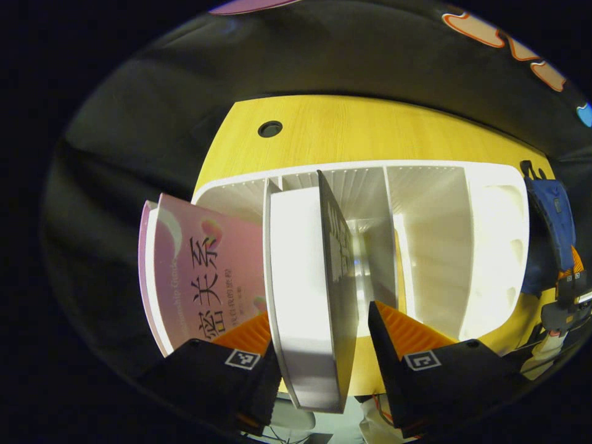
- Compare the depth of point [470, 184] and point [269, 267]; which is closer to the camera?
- point [269, 267]
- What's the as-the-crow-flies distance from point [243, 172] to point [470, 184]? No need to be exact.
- roughly 355 millimetres
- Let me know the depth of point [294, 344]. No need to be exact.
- roughly 83 millimetres
